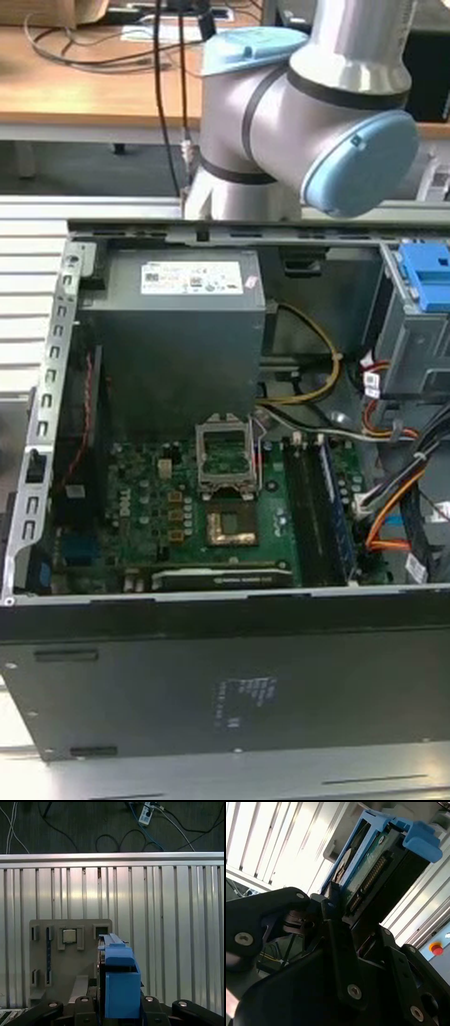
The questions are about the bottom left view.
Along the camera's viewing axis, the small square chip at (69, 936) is 45 centimeters out.
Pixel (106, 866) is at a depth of 48 centimeters.
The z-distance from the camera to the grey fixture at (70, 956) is 46 centimeters.
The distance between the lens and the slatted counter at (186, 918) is 50 centimeters.
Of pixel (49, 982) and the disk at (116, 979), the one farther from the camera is pixel (49, 982).
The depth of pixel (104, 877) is 48 centimeters.
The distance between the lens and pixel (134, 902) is 49 centimeters.
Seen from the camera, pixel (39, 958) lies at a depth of 45 centimeters.
